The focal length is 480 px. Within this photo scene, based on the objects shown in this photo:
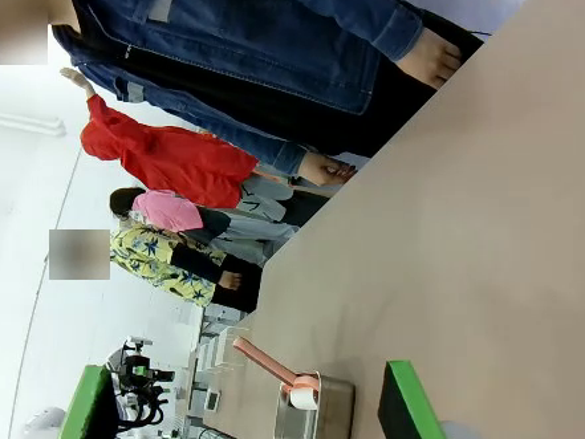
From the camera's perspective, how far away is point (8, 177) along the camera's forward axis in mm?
4222

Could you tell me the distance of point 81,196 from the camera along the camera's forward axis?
14.707ft

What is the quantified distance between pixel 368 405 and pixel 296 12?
580 mm

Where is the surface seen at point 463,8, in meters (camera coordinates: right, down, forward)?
(0.850, -1.038, 2.114)

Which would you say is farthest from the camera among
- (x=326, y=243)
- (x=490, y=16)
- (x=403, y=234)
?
(x=490, y=16)

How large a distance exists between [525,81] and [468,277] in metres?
0.21

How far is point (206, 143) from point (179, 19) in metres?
1.84

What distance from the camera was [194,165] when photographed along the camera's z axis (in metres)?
2.44

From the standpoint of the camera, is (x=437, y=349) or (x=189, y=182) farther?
(x=189, y=182)

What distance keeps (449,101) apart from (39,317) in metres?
4.44

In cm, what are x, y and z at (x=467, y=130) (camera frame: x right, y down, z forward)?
(20.2, -10.3, 52.3)

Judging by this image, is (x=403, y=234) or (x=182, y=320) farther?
(x=182, y=320)

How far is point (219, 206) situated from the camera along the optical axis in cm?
248.0

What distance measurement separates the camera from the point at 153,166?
230.5 centimetres

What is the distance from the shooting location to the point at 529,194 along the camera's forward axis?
402 millimetres

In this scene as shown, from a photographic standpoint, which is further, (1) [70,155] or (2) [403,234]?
(1) [70,155]

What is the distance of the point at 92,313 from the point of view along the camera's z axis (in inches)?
167.55

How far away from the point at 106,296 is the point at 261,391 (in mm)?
3732

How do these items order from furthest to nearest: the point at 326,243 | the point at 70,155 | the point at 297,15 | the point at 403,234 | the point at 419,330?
the point at 70,155
the point at 326,243
the point at 297,15
the point at 403,234
the point at 419,330

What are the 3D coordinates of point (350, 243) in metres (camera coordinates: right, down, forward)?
(0.097, 0.039, 0.789)

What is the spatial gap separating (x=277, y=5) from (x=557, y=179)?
1.635 feet

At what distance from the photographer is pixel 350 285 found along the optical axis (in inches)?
29.11

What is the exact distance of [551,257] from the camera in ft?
1.18
